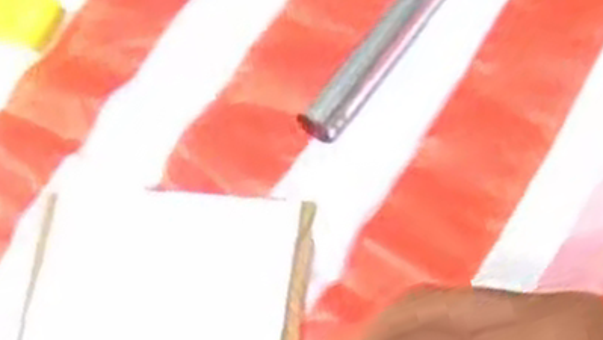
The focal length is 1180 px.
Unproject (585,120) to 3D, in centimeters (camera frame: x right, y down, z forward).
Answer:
(10.5, -1.8, 43.2)

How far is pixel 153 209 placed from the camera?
1.448 feet

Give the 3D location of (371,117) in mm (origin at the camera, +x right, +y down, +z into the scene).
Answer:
(26, -20, 440)

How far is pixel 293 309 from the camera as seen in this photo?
1.350 feet

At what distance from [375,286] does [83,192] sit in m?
0.118

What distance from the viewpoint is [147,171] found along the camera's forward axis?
1.474 ft

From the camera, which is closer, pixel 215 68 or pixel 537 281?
pixel 537 281

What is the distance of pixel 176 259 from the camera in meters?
0.429

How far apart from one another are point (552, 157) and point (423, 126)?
0.049 metres

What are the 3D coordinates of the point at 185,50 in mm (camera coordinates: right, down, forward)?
(-46, -47, 468)

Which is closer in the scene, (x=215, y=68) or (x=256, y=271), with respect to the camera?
(x=256, y=271)

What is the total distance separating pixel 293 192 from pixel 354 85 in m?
0.047

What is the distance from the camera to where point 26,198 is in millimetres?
448

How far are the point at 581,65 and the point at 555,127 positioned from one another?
29 mm

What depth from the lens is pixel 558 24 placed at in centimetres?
45.1

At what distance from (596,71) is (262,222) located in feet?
0.453

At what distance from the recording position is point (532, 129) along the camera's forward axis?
434 mm

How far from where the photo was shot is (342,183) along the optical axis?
431mm

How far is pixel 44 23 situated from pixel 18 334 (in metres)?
0.130

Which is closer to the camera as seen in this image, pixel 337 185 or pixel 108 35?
pixel 337 185

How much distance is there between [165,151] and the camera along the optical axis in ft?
1.479
